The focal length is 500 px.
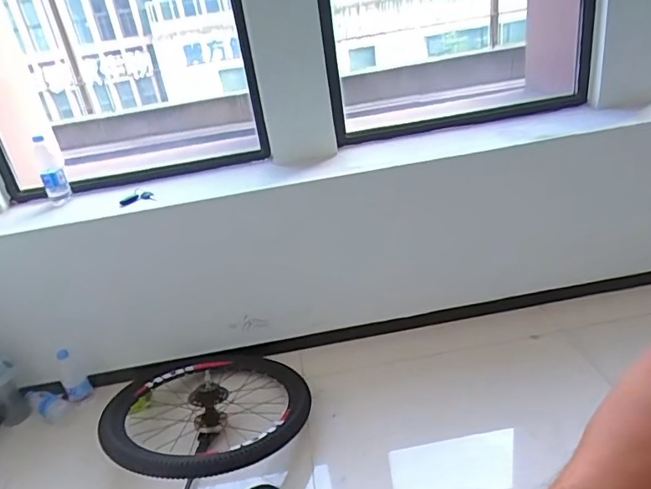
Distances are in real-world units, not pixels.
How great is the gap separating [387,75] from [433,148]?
2.626 ft

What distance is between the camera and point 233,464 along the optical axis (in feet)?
3.564

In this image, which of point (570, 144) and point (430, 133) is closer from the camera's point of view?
point (570, 144)

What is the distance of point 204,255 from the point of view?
57.15 inches

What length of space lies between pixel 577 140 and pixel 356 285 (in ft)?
2.462

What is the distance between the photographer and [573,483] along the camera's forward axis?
0.339 meters

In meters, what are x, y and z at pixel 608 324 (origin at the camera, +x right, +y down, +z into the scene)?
(0.842, 0.237, 1.498)

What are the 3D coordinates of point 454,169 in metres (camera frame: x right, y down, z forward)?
(0.363, -0.210, 1.416)

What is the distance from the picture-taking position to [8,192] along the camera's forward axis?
1.445 metres

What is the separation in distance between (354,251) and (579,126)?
70.4 cm

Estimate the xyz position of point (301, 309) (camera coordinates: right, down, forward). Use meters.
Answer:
(-0.075, 0.205, 1.595)

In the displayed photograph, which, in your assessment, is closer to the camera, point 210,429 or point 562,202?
point 210,429

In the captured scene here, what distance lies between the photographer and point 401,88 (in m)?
2.265

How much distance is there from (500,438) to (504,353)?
3.622ft

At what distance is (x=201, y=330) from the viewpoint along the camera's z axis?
1549 millimetres

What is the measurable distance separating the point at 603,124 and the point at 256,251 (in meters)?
0.987

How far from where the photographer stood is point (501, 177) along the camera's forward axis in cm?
142.9

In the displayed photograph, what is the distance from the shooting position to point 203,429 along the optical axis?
1.277 meters

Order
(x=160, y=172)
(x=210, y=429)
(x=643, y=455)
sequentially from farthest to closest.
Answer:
(x=160, y=172)
(x=210, y=429)
(x=643, y=455)

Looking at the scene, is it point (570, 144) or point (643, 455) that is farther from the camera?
point (570, 144)

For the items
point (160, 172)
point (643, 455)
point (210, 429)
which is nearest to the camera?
point (643, 455)

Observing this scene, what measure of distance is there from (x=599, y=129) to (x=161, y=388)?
1358 mm

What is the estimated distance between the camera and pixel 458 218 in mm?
1515
